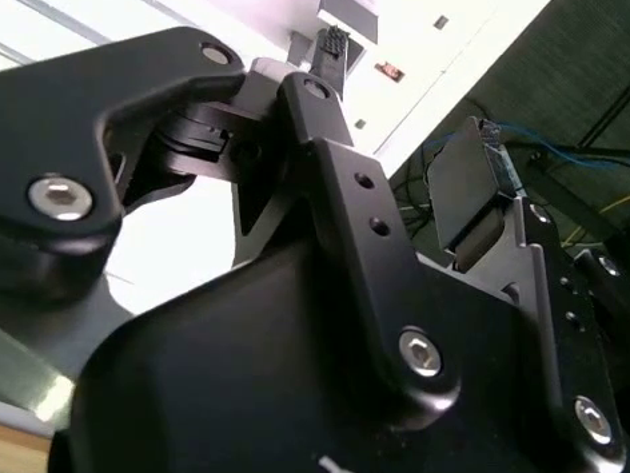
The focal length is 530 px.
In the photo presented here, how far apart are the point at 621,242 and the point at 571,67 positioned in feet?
1.890

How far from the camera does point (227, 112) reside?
10.7cm

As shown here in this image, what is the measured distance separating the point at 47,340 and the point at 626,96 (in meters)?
1.337

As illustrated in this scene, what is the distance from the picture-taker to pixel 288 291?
0.079 meters

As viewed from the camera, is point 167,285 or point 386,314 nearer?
point 386,314

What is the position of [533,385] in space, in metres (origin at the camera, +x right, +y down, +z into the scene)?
(0.034, 0.023, 0.081)

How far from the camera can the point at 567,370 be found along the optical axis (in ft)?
0.265

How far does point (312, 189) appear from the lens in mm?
93

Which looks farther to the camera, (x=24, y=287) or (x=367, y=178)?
(x=367, y=178)

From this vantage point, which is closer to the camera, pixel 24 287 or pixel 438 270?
pixel 24 287

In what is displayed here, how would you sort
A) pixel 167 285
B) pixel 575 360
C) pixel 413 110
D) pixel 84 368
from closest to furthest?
pixel 84 368
pixel 575 360
pixel 413 110
pixel 167 285

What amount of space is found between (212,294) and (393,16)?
0.845ft

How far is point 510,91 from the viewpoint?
1.148m

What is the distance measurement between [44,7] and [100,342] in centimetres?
30.0

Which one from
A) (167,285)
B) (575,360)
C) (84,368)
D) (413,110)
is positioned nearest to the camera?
(84,368)

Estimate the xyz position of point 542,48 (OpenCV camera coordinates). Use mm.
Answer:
(482, -397, 1074)

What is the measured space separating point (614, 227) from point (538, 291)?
152.1cm

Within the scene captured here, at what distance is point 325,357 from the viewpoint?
73mm

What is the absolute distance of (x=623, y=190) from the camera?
1.313 m

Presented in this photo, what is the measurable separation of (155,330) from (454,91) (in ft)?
0.935

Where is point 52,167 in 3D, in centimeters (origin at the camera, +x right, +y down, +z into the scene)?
(-3.4, -0.9, 7.0)

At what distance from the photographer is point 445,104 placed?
0.319 metres

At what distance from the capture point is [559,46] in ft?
3.500
